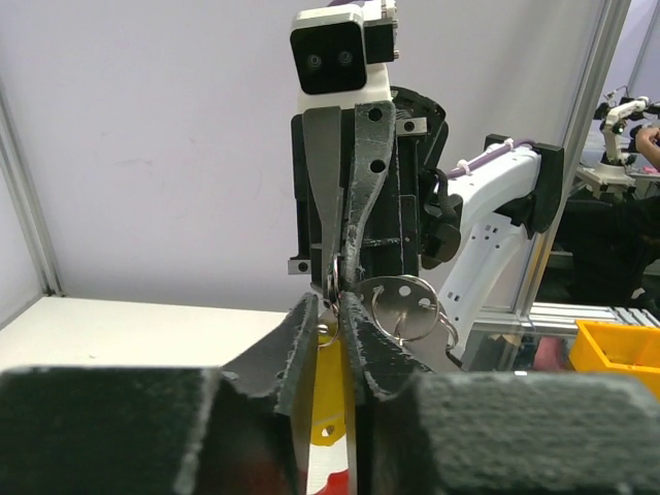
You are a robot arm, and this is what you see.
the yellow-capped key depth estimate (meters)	0.166
